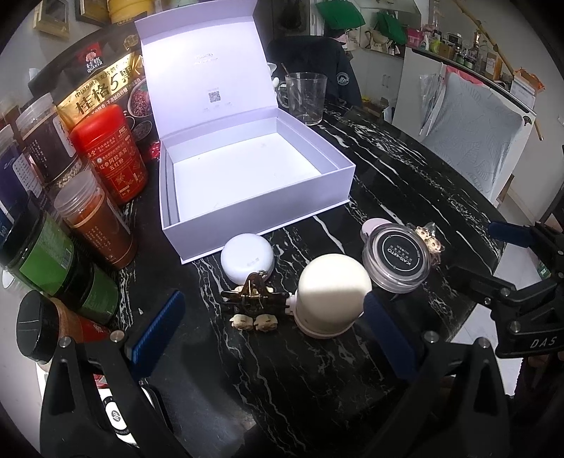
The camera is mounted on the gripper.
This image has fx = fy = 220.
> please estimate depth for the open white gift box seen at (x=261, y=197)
20.9 cm
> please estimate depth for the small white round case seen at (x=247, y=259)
18.8 cm
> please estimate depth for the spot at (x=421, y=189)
29.4 cm
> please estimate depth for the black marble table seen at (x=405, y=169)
32.9 cm
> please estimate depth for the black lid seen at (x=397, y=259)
16.1 cm
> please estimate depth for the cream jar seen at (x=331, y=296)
13.3 cm
